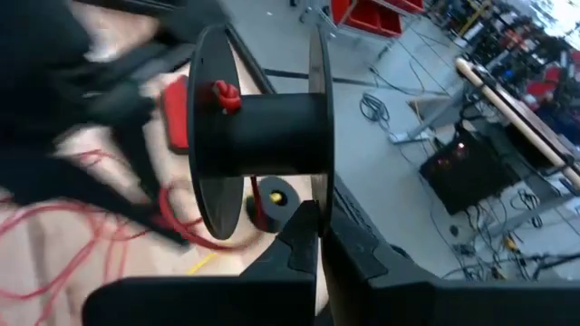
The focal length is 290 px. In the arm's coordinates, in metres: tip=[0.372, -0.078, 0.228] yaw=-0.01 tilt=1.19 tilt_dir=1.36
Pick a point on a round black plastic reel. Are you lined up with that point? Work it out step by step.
Round black plastic reel: pixel (263, 136)
Going straight down, the gripper lands: below the picture
Offset right in the picture ≈ -0.030 m
Offset up in the picture ≈ 0.012 m
Picture right, in the arm's axes = (cos(yaw), sin(yaw)) = (cos(-0.01), sin(-0.01)) = (1.000, -0.010)
Picture up, in the arm's axes = (-sin(yaw), cos(yaw)) = (0.010, 1.000)
Move = offset right × picture right + offset up × picture up = -0.030 × (1.000, -0.010) + 0.012 × (0.010, 1.000) = (-0.030, 0.012) m
New position = tip + move = (0.372, -0.078) + (-0.030, 0.012) = (0.342, -0.066) m
Distance to move = √((-0.030)² + 0.012²) = 0.032 m
Lined up (within 0.02 m)? 0.032 ≥ 0.02, so no
